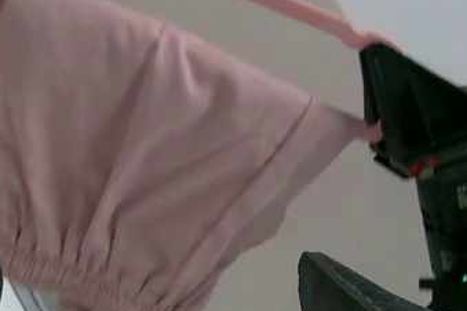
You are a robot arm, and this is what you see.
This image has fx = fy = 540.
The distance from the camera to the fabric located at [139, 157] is 36.7 centimetres.
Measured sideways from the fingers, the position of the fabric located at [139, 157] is 1.4 centimetres to the left.
